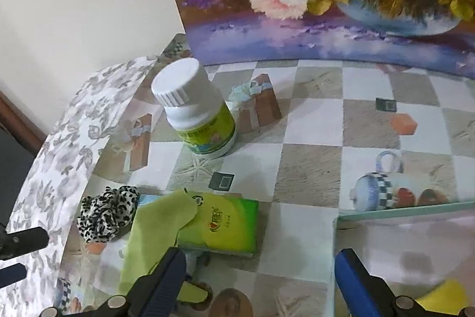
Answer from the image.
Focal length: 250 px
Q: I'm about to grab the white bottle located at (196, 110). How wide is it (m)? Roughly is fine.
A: Looks like 0.06 m.
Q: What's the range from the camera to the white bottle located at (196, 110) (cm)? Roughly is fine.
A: 22 cm from the camera.
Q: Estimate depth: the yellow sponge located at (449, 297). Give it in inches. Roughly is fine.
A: Maybe 5 in.
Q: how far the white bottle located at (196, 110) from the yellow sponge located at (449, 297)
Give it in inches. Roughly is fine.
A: Around 10 in.
